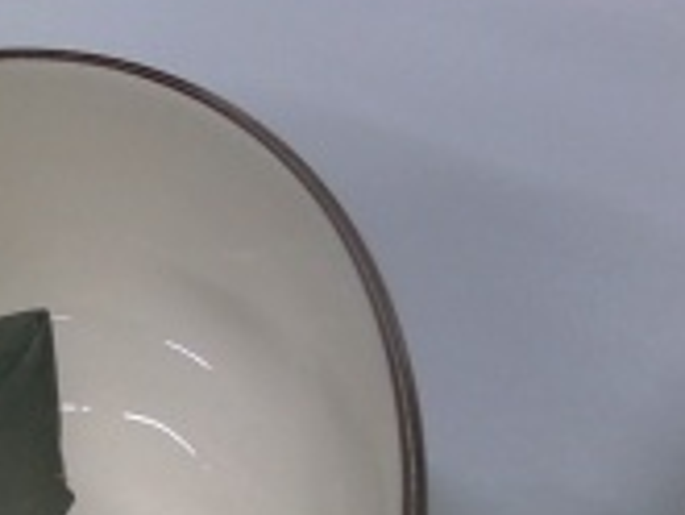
Operator: farther from camera: the spot at pixel x=10, y=122 or the spot at pixel x=529, y=355? Tell me briefly.
Robot: Farther: the spot at pixel x=529, y=355
Operator: farther from camera: the spot at pixel x=429, y=26 or the spot at pixel x=570, y=326? Tell me briefly.
Robot: Farther: the spot at pixel x=429, y=26
Operator: farther from camera: the spot at pixel x=2, y=197 or the spot at pixel x=525, y=122? Tell me briefly.
Robot: Farther: the spot at pixel x=525, y=122
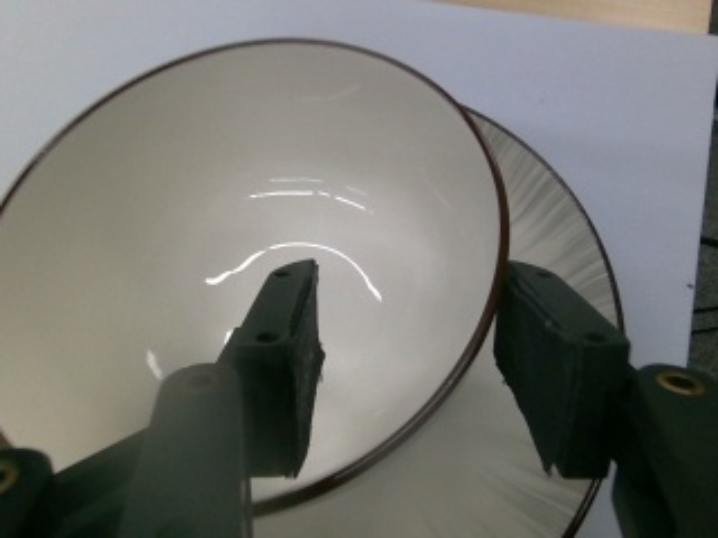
Operator: farther from camera: the spot at pixel x=595, y=370 or the spot at pixel x=131, y=335? Tell me briefly.
Robot: Farther: the spot at pixel x=131, y=335
Operator: farther from camera: the spot at pixel x=676, y=39 or the bowl at pixel x=169, y=225? Tell me briefly.
Robot: Farther: the spot at pixel x=676, y=39
Operator: farther from camera: the spot at pixel x=185, y=162 or the plate at pixel x=564, y=258? Tell me briefly.
Robot: Farther: the plate at pixel x=564, y=258
